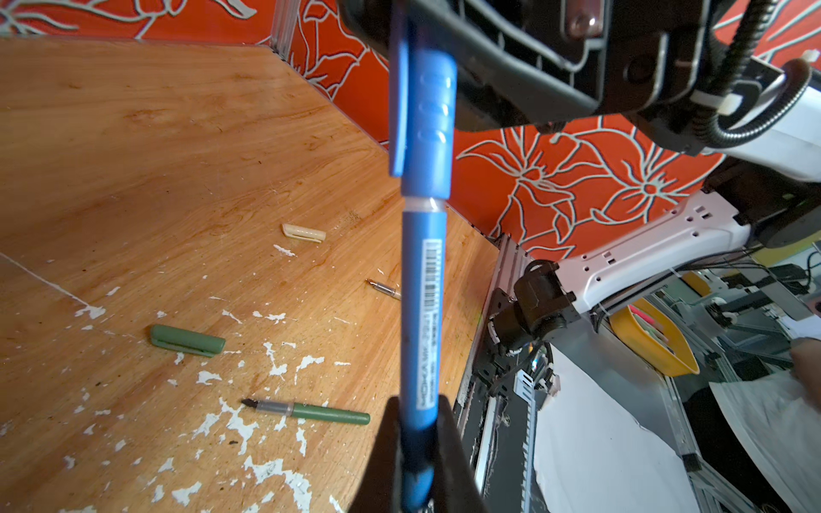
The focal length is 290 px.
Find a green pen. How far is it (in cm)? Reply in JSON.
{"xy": [311, 411], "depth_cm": 28.3}
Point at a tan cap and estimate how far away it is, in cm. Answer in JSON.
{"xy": [304, 232], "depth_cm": 40.4}
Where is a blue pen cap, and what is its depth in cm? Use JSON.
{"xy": [429, 111], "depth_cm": 6.9}
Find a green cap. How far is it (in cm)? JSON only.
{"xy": [187, 340], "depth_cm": 26.3}
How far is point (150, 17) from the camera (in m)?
0.489
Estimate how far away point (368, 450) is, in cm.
29.6
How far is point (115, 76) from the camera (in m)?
0.404
